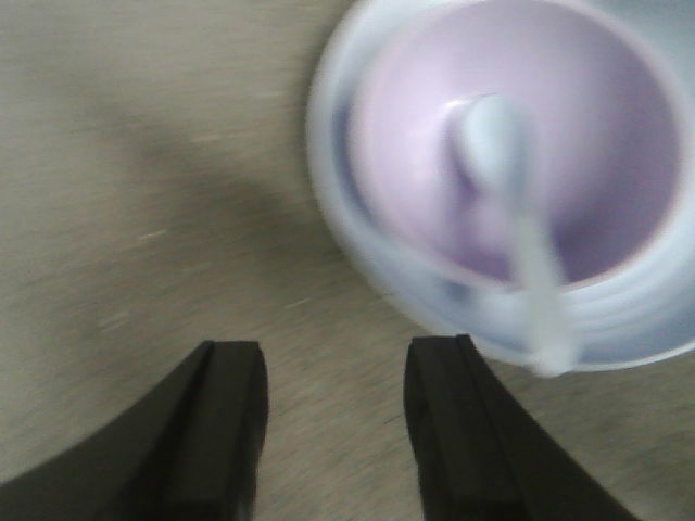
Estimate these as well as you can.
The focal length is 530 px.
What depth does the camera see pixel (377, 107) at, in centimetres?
25.8 centimetres
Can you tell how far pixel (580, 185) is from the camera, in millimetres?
273 millimetres
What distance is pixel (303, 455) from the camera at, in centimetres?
28.2 centimetres
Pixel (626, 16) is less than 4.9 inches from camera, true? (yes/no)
no
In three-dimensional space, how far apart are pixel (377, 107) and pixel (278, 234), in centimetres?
9.3 centimetres
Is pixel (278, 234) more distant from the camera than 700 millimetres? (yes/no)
no
